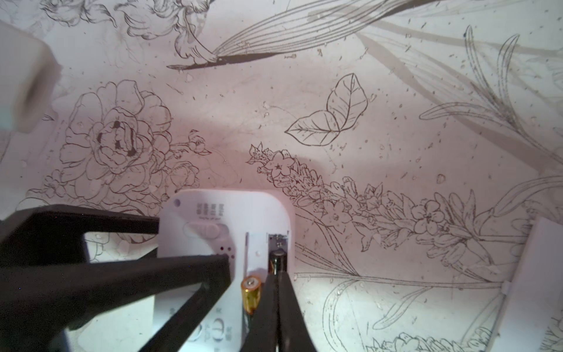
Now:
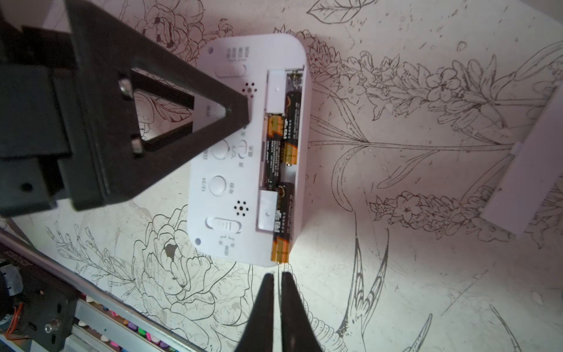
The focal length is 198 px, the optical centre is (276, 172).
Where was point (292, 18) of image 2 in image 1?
[269, 137]
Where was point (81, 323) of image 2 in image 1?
out of view
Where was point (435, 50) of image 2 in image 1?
[417, 181]
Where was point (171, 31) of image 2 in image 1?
[133, 138]
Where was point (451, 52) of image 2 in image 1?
[432, 184]
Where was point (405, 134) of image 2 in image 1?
[396, 267]
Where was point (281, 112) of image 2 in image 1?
[263, 281]
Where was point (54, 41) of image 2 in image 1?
moved
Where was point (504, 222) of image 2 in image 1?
out of view
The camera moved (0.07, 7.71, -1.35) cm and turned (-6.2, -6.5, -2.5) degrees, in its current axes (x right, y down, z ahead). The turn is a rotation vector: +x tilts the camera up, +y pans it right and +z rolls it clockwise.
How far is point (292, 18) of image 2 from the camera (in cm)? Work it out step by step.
Match in image 1: (269, 137)
Lens distortion: small, but non-square pixels can throw off triangulation
Depth by eye ≈ 16.5 cm
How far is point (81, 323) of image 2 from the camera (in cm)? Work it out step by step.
Match in image 1: out of view, so can't triangulate
Depth by eye ≈ 22.6 cm
